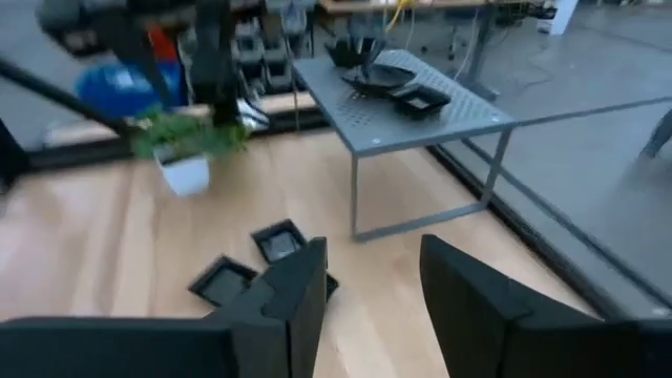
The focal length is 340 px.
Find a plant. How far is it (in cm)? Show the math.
Location: (181, 135)
Edges: (187, 157), (194, 115)
Apparent size = sqrt((194 - 187)^2 + (157 - 115)^2) = 43 px
Physical size ≈ 6.4 cm
Distance from the camera = focal length * physical size / apparent size = 340 * 6.4 / 43 = 50.6 cm
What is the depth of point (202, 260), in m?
0.440
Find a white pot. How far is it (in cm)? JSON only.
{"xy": [185, 172], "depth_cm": 50.8}
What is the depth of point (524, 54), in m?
3.614
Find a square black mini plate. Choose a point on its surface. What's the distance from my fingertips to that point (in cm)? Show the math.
Where the fingertips would meet: at (370, 249), depth ≈ 10.9 cm
Square black mini plate: at (225, 279), depth ≈ 41.7 cm
Ahead = object depth - fingertip depth = 41.7 - 10.9 = 30.8 cm
Right of the fingertips ≈ -14.8 cm
Down from the fingertips ≈ 9.0 cm
Distance = sqrt(ahead^2 + right^2 + down^2) = sqrt(30.8^2 + (-14.8)^2 + 9.0^2) = 35.3 cm
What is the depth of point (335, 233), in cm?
48.1
